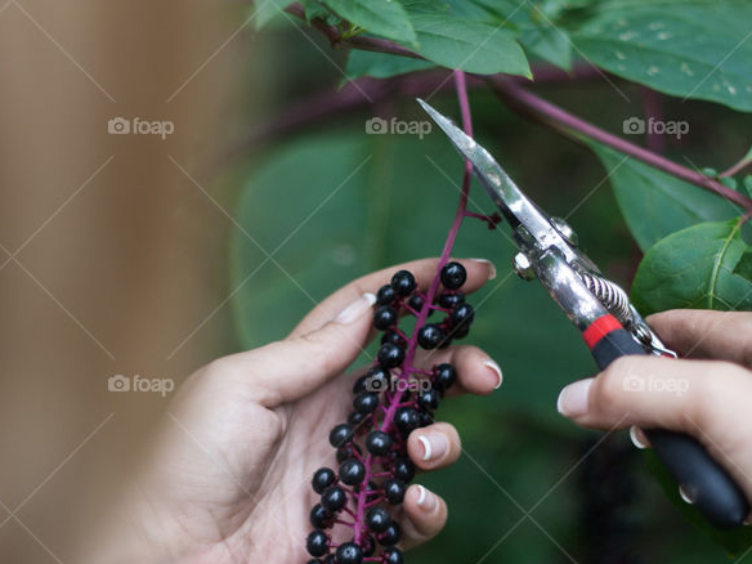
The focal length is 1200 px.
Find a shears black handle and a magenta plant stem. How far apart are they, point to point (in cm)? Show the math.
Shears black handle: at (671, 443), depth ≈ 37.6 cm
Magenta plant stem: at (367, 462), depth ≈ 43.8 cm
Gap in the image plane ≈ 9.6 cm
Depth gap = 43.8 - 37.6 = 6.2 cm
Straight-line distance = √(gap in the image plane² + depth gap²) = √(9.6² + 6.2²) = 11.4 cm
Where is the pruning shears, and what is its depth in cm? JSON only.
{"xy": [599, 319], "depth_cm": 39.9}
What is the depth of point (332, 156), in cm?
55.4
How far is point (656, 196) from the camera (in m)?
0.48
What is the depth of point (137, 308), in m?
0.27
